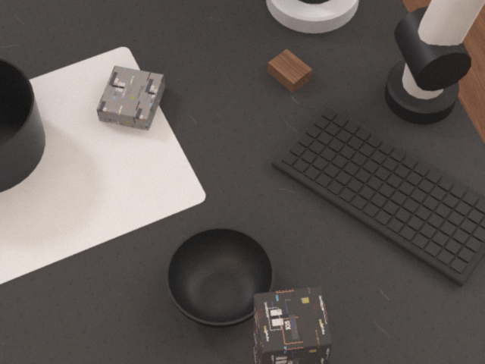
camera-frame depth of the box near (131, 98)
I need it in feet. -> 4.3
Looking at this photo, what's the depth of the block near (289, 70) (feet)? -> 4.4
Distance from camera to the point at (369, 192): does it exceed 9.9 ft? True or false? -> false
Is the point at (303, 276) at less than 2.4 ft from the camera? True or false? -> false
